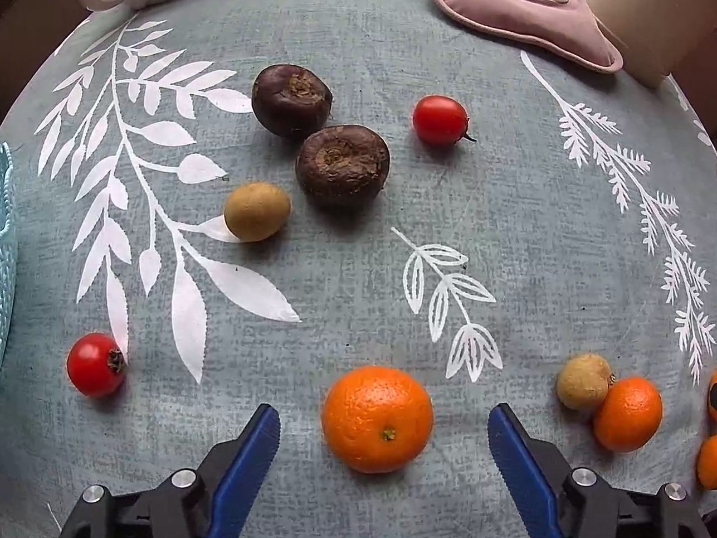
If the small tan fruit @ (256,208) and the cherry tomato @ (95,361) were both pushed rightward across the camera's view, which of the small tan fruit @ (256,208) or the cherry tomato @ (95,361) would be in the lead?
the small tan fruit
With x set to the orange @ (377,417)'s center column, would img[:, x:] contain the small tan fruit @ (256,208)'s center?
no
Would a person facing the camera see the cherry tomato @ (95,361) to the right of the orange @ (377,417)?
yes
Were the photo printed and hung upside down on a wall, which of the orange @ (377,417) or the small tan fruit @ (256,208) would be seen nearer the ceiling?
the orange
